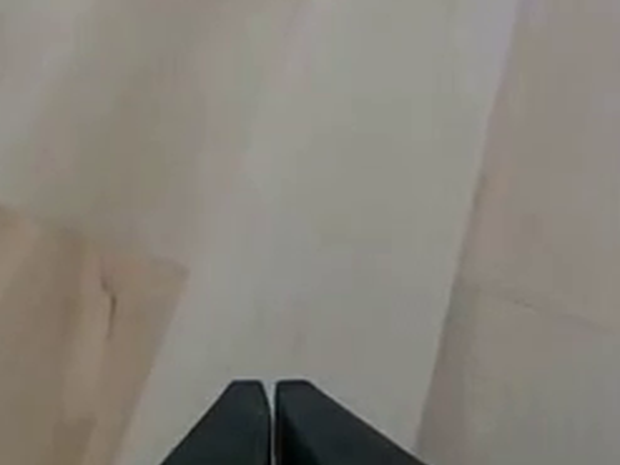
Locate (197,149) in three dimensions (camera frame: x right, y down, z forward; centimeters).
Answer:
(-2.2, -1.5, 15.1)

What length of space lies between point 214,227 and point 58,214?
2.8 cm

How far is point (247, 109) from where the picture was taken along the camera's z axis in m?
0.157

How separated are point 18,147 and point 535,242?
0.314 feet

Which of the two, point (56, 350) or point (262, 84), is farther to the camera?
point (262, 84)

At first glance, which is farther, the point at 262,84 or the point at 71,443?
the point at 262,84

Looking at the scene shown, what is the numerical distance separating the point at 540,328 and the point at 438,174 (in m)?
0.033

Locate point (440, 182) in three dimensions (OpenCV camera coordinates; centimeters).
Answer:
(2.3, -0.9, 15.5)

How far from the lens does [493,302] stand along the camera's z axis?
0.145 metres

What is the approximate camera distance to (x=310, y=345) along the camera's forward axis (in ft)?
0.447

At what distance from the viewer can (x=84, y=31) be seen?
16.1 centimetres

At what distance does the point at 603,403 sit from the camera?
0.139m

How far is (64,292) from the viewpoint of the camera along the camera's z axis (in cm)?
13.4

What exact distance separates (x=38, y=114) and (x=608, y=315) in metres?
0.109

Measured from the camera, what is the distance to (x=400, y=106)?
162 millimetres

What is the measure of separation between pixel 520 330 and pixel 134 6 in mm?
98

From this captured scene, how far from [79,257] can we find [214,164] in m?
0.031

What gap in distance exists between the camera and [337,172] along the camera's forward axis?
153mm

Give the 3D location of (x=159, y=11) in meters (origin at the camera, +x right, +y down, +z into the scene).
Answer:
(-0.031, -0.045, 0.165)

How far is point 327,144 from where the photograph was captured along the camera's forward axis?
15.6 centimetres
